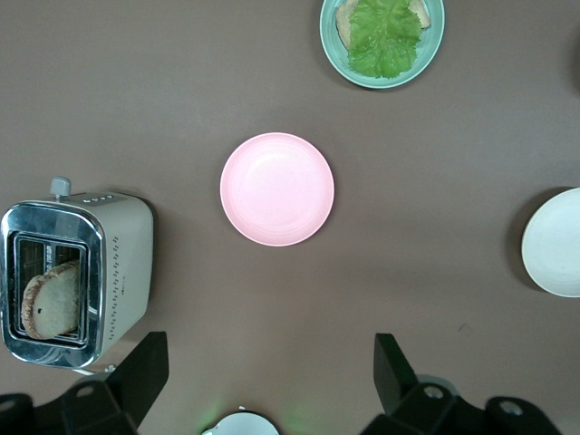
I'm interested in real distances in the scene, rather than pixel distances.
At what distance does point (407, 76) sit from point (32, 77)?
2.152 feet

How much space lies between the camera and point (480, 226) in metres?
0.63

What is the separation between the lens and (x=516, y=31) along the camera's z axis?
1.897 ft

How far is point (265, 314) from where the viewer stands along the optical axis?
676 mm

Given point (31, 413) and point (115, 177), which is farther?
point (115, 177)

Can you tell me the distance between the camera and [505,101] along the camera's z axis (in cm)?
59.6

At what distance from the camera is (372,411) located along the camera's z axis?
0.70 m

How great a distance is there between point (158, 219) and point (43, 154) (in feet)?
0.79

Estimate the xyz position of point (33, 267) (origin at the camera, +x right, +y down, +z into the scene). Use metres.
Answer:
(-0.384, 0.069, 0.517)

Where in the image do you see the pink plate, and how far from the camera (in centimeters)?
(278, 189), 63.2 centimeters

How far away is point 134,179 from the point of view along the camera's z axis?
0.64 meters

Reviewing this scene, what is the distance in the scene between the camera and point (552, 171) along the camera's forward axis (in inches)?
24.06

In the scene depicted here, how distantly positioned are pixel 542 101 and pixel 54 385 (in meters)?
1.07

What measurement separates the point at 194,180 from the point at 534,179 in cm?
60.7

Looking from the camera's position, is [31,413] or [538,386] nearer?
[31,413]

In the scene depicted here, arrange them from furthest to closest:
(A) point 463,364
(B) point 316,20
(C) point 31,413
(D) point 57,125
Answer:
(A) point 463,364, (D) point 57,125, (B) point 316,20, (C) point 31,413

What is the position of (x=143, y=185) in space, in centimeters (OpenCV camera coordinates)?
(-27.5, -6.7, 64.6)

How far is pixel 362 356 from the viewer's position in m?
0.68
